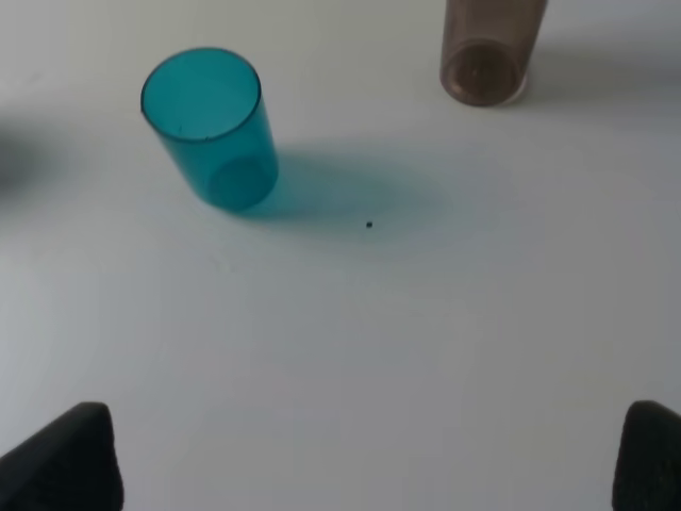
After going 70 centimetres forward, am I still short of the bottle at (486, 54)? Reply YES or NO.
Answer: NO
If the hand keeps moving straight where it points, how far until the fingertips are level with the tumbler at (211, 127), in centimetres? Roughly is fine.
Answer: Estimated 37 centimetres.
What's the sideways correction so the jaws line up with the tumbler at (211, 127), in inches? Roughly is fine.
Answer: About 3 inches to the left.
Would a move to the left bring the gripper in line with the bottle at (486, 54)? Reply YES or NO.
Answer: NO
